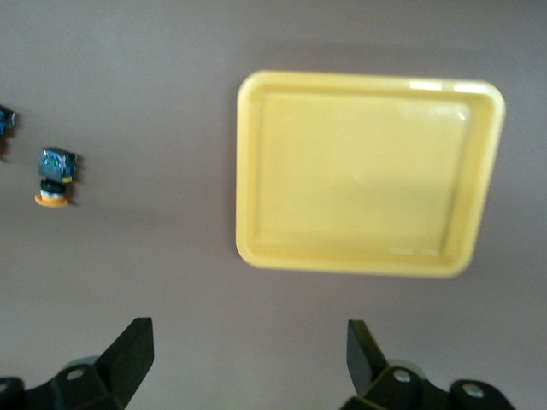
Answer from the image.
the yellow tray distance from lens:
0.464 metres
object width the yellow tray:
0.337 metres
